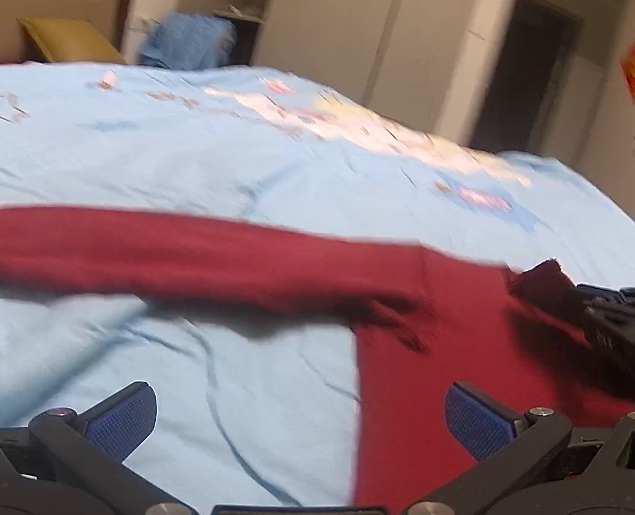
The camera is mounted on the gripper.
How much farther away does point column 169, row 1 sit than point column 250, row 116, in metres? No need to be exact.
Point column 169, row 1 sits 1.5 m further back.
What's the camera depth reading for point column 543, row 389, in metres? No need to be exact.
That's 0.3 m.
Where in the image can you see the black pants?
No black pants in view, so I can't say.
Estimate the true distance between point column 216, row 57 and the bed at column 55, row 152. [metres] No need to be exact.
My estimate is 2.5 m.
